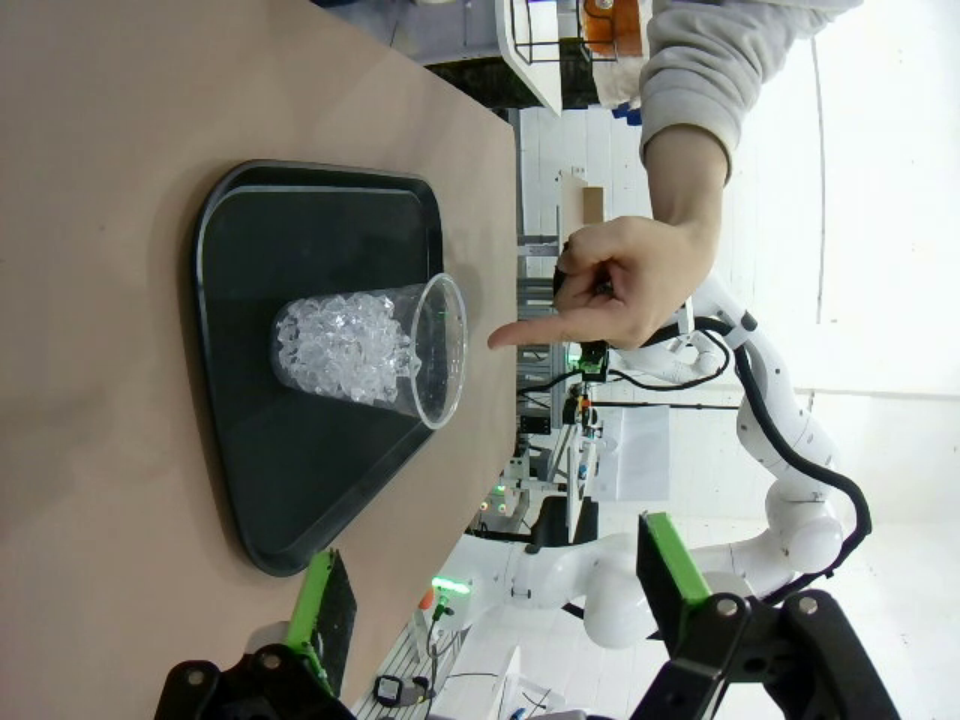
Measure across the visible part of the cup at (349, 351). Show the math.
Actual size ~ 12.7 cm
Edge pixels: (270, 351), (465, 351)
Size in pixels = 465 - 270 = 195 px
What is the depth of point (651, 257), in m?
0.333
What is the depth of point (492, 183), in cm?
72.6
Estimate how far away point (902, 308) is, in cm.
279.0
